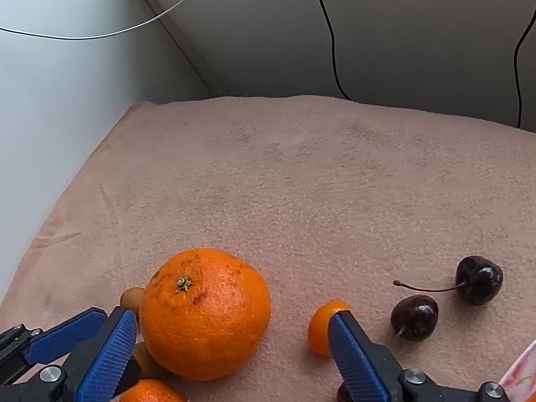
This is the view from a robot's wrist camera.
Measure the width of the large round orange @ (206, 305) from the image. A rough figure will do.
3 inches
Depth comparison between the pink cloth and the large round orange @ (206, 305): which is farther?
the pink cloth
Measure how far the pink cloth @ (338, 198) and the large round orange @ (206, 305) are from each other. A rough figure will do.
5 inches
